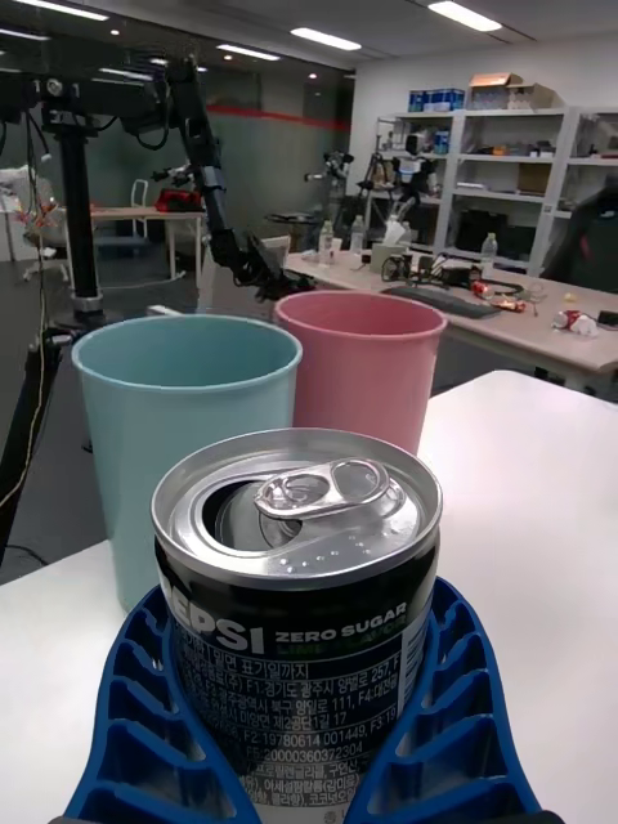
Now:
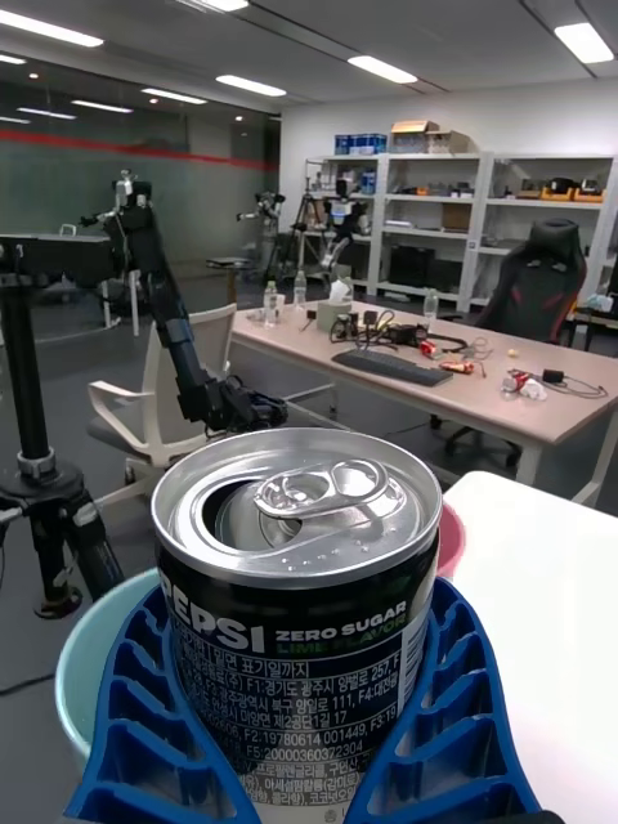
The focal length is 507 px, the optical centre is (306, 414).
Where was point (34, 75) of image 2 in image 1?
[115, 31]
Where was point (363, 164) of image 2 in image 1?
[437, 122]
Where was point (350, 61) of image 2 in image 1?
[430, 7]
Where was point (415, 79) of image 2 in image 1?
[499, 26]
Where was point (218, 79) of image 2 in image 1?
[293, 32]
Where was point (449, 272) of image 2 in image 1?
[521, 239]
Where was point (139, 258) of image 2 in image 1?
[180, 106]
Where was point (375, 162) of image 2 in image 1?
[450, 120]
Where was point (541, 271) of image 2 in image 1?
[614, 222]
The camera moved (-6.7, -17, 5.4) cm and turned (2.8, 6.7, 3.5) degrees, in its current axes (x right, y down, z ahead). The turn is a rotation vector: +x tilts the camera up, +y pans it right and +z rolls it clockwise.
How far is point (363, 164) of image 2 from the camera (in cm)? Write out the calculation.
Same point in image 1: (437, 122)
Lens distortion: small
Corrected for the turn = (437, 122) rotated by (-2.8, -6.7, -3.5) degrees = (356, 154)
Shift in y = 154 − 164 = -10 px
Pixels from centre = 154 − 414 = -260 px
Depth = (focal length × move down − pixels from centre × move ahead) / shift = (507 × (-17) − (-260) × 5.4) / (-10) = (-8619 − (-1404)) / (-10) = -7215 / (-10) = 721.5 cm
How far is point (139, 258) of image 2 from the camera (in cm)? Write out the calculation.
Same point in image 1: (180, 106)
Lens distortion: small
Corrected for the turn = (180, 106) rotated by (-2.8, -6.7, -3.5) degrees = (101, 138)
Shift in y = 138 − 258 = -120 px
Pixels from centre = 138 − 414 = -276 px
Depth = (focal length × move down − pixels from centre × move ahead) / shift = (507 × (-17) − (-276) × 5.4) / (-120) = (-8619 − (-1490.4)) / (-120) = -7128.6 / (-120) = 59.4 cm
